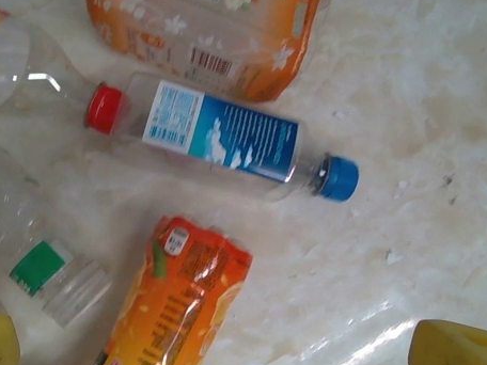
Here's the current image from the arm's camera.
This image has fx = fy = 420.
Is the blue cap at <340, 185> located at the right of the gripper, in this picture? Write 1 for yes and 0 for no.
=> 1
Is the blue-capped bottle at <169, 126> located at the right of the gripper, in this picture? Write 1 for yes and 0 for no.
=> 0
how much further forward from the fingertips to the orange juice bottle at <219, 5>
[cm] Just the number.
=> 20.1
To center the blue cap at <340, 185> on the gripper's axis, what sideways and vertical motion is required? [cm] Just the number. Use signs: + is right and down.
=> [8.4, 5.0]
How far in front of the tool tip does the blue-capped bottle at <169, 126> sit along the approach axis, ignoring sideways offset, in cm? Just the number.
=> 17.0
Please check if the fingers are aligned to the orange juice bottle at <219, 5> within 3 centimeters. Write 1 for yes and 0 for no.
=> 0
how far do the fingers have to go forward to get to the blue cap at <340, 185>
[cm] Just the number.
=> 18.3
